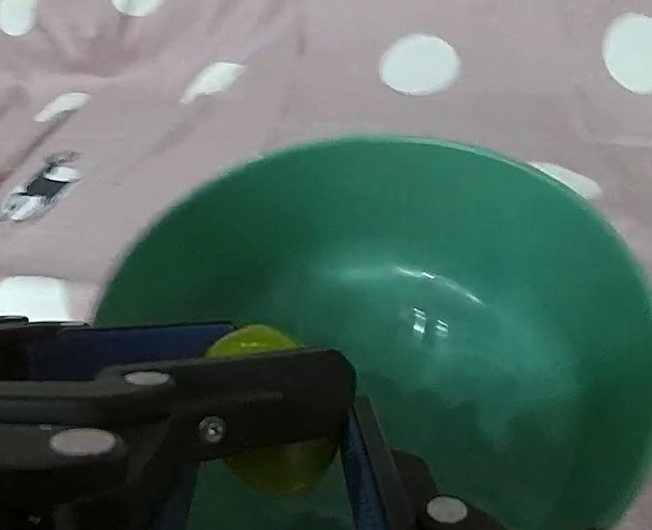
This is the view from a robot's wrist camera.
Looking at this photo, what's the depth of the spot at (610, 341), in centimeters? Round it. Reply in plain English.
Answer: The spot at (610, 341) sits 18 cm from the camera.
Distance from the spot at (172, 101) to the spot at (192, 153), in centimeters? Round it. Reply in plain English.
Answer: A string stretched from the spot at (192, 153) to the spot at (172, 101) would measure 12 cm.
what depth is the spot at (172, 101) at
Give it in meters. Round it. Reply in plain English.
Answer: The z-distance from the camera to the spot at (172, 101) is 0.48 m.
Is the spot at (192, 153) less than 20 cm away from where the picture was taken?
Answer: No.
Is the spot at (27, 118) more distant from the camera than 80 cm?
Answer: No.
